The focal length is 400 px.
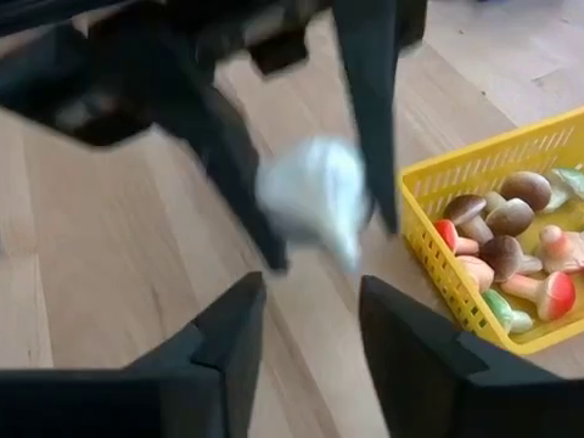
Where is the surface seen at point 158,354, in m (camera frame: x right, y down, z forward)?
(-0.021, 0.021, 0.061)

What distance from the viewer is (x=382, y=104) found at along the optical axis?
109mm

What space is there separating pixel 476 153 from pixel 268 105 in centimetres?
17.6

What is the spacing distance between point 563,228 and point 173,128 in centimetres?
26.5

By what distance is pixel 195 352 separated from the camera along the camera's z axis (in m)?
0.062

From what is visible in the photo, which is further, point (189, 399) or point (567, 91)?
point (567, 91)

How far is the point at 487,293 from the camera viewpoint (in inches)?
8.73

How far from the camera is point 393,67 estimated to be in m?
0.114

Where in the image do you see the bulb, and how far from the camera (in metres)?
(312, 194), 0.113 metres

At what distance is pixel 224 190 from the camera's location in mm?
119

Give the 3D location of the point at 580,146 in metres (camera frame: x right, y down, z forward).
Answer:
(0.190, -0.048, 0.266)

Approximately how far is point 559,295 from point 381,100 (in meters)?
0.182

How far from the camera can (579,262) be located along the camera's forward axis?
235 mm

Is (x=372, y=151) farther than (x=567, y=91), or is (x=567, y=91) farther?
(x=567, y=91)

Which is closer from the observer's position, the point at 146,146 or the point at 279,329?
the point at 279,329

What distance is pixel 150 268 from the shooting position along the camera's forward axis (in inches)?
10.43

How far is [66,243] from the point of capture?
10.90 inches

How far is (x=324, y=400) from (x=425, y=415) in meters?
0.165
